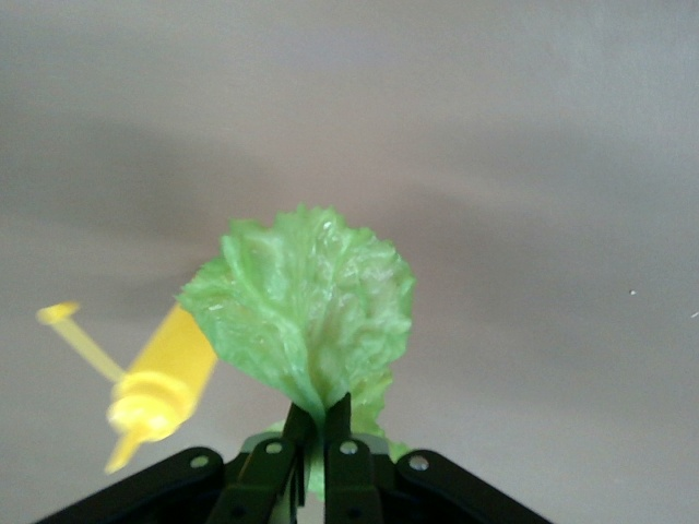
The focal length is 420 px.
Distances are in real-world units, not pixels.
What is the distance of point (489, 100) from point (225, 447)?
0.43 m

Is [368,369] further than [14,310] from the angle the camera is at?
No

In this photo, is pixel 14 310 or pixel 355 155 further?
pixel 14 310

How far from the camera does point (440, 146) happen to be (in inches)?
11.89

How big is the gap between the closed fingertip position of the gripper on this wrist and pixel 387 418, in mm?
289

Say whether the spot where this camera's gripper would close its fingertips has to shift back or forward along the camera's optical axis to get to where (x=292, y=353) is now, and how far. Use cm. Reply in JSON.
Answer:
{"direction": "back", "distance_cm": 2.4}

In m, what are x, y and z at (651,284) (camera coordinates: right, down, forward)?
(0.249, 0.017, 0.348)

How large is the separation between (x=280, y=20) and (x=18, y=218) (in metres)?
0.27

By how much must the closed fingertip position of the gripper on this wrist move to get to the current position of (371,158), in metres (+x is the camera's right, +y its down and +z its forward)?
(0.025, -0.136, 0.144)

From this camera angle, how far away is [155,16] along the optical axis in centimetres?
27.0

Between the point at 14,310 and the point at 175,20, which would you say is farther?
the point at 14,310

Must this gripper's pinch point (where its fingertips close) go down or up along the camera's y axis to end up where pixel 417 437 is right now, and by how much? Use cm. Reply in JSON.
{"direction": "down", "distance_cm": 12.4}

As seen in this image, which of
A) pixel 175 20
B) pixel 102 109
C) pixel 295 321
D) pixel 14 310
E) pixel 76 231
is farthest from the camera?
pixel 14 310

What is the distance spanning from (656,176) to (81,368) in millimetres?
534

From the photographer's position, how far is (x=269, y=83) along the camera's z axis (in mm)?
286

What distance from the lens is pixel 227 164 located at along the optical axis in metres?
0.32

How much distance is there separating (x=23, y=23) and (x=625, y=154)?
41.9 centimetres

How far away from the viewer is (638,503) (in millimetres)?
483

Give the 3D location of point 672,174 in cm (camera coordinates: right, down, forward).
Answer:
(23.3, -6.5, 30.4)

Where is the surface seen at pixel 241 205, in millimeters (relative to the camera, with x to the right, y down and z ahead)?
(-86, -45, 330)

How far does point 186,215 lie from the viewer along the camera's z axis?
1.100 ft

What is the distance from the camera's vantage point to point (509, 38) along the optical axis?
0.879ft

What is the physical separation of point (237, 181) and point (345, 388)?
0.22 meters

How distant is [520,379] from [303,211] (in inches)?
12.47

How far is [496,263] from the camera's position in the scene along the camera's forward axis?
0.34m

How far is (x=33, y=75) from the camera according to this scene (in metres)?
0.29

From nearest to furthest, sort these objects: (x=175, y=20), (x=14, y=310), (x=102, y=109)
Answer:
(x=175, y=20) < (x=102, y=109) < (x=14, y=310)
